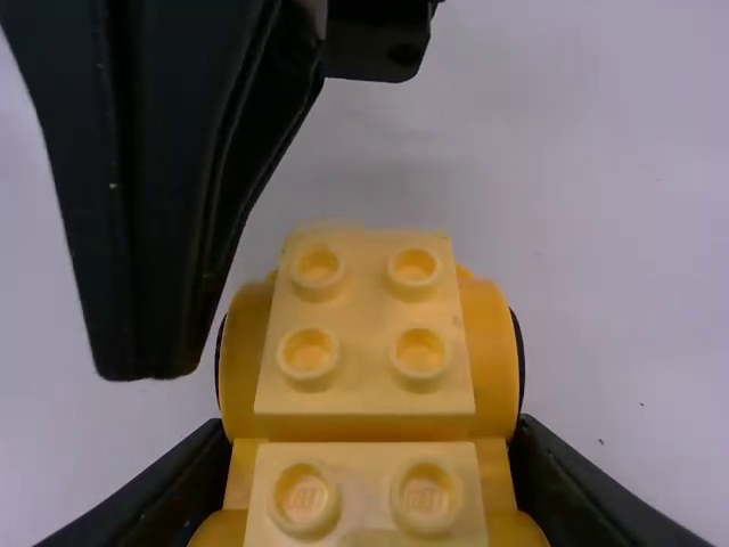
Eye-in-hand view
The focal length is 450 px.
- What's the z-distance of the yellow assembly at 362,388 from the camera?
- That's 6.8 centimeters.
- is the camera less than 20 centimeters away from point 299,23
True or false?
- True
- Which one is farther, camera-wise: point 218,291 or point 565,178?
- The farther one is point 565,178.
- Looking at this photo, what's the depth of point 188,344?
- 6.7 centimeters, roughly.
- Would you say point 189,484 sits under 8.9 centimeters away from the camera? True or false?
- True
